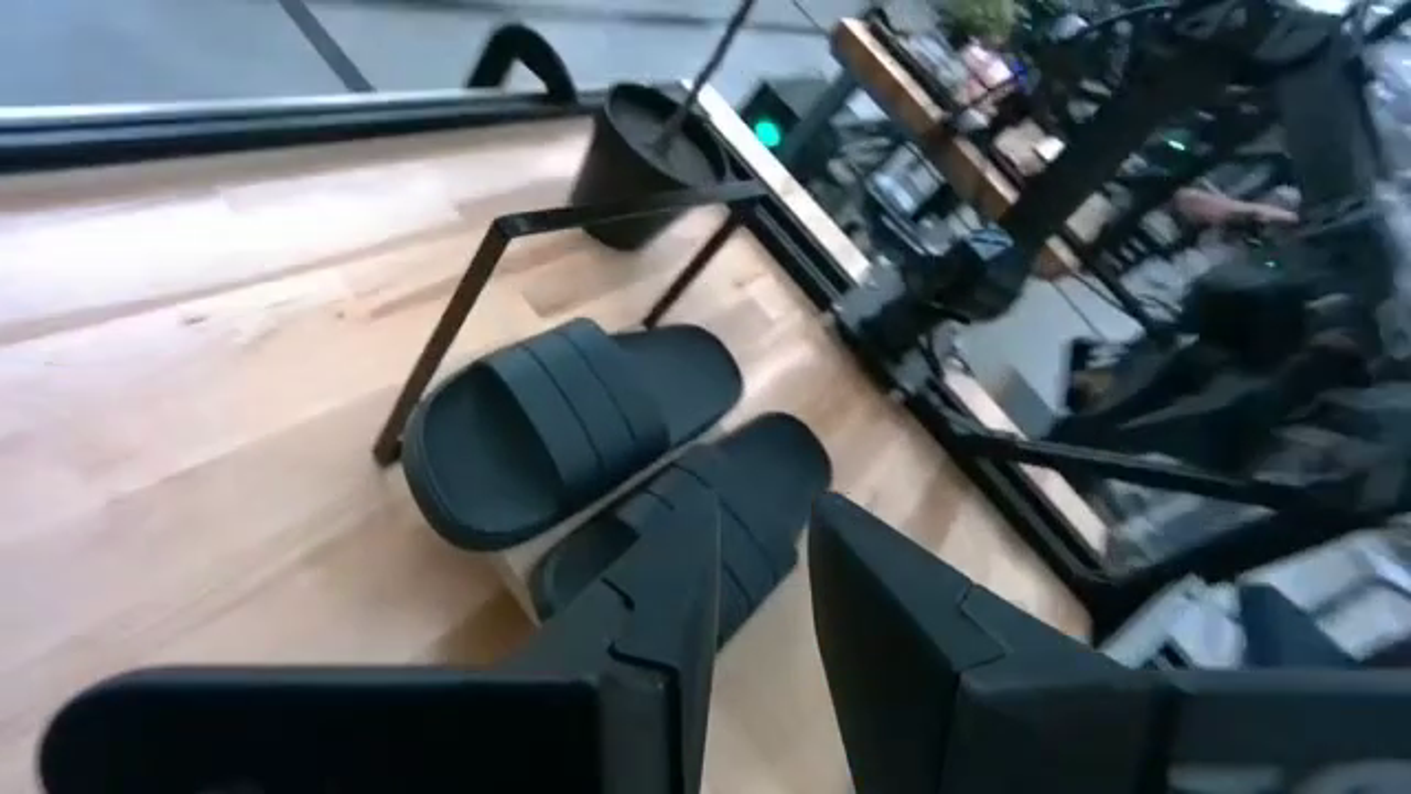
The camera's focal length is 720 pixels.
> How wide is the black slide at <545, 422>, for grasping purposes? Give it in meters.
0.089 m
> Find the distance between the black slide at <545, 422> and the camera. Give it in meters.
0.353 m
